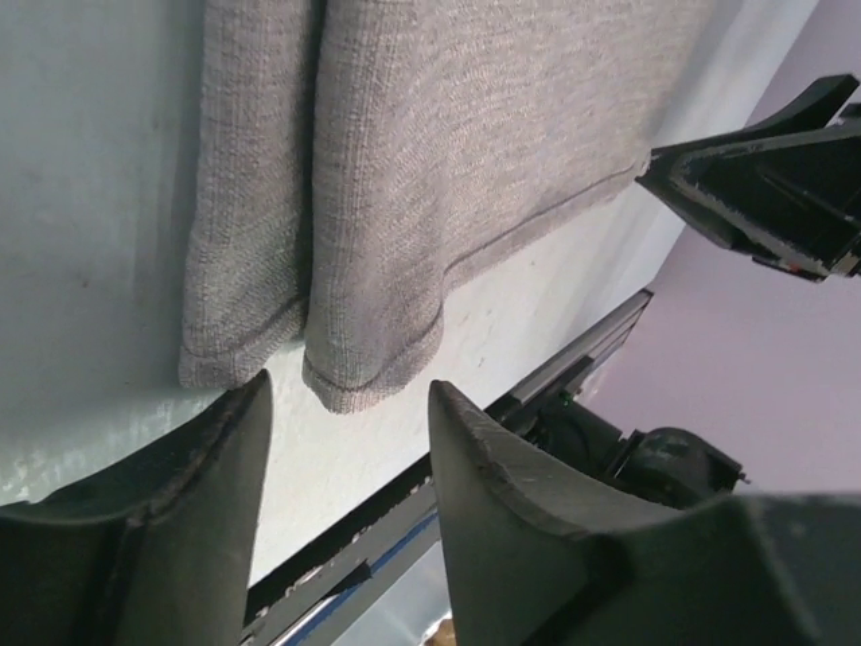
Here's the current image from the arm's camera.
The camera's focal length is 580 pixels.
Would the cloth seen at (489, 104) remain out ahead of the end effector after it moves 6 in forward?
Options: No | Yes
No
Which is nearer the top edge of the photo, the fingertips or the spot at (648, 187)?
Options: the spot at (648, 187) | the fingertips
the spot at (648, 187)
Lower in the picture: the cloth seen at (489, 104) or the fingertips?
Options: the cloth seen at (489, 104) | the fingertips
the fingertips
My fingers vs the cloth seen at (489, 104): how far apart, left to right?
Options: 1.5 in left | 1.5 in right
1.5 in right
